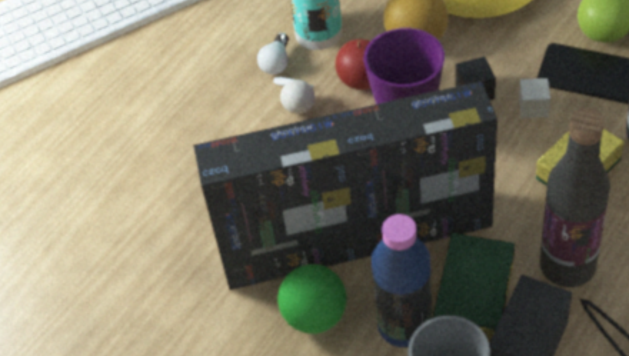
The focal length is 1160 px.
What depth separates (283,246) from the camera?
1.188 metres

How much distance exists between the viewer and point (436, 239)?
1238mm

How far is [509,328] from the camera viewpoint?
110.1 centimetres

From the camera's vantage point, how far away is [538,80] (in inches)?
52.15

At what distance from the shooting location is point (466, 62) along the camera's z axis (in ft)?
4.413

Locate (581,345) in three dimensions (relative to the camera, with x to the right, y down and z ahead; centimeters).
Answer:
(26.5, 16.7, 114.8)

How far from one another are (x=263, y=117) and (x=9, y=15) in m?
0.371

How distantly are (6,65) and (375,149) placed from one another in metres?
0.560

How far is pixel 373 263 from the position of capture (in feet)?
3.566

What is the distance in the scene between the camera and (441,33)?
138.2 centimetres

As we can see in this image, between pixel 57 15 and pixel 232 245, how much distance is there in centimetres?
48.1

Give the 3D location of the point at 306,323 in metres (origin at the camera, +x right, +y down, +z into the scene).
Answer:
(-0.007, 0.142, 1.145)

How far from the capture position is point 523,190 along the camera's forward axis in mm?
1270
